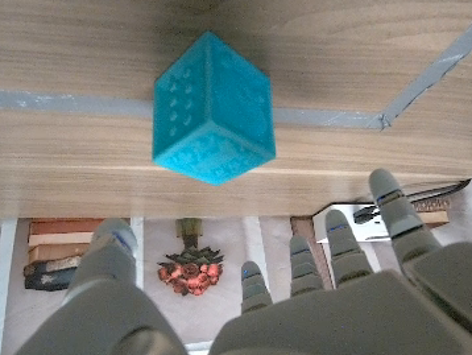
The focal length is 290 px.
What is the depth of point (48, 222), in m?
0.42
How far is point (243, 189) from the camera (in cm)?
37.9
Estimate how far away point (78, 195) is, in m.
0.36
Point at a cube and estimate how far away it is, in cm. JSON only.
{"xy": [212, 103], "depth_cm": 15.0}
